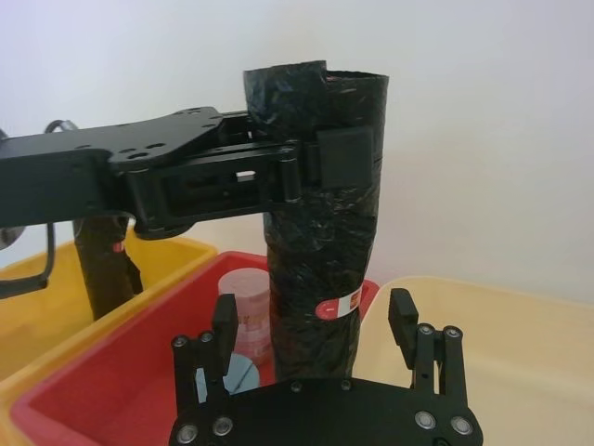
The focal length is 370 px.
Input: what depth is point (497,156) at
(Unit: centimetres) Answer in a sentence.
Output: I'd estimate 35.0 cm.
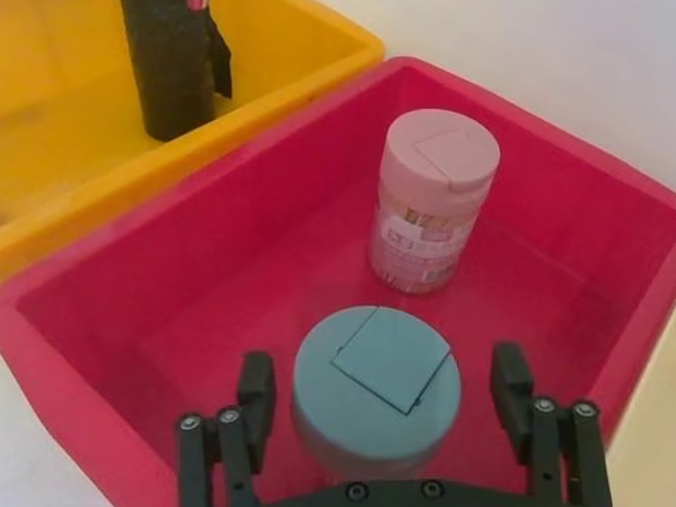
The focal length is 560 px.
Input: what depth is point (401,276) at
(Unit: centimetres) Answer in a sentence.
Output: I'd estimate 27.0 cm.
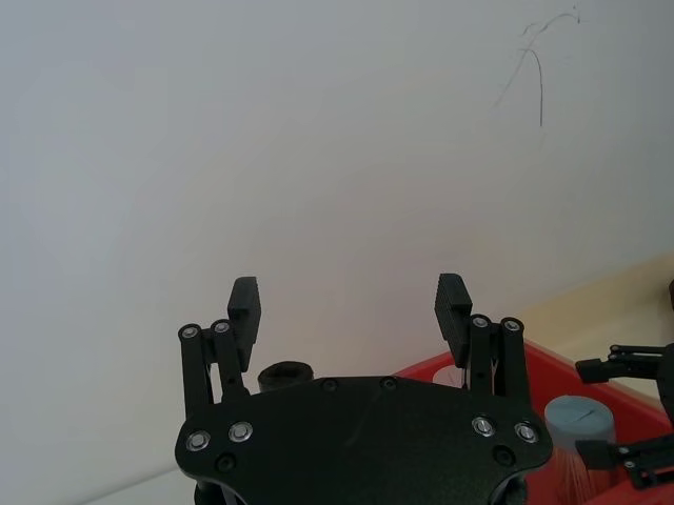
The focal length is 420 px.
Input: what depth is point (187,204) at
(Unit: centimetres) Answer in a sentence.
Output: I'd estimate 45.3 cm.
